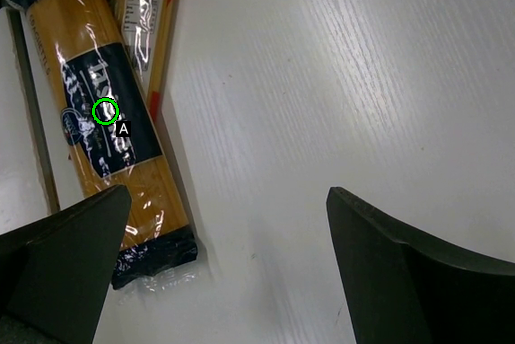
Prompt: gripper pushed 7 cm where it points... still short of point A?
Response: yes

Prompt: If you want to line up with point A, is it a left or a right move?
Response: left

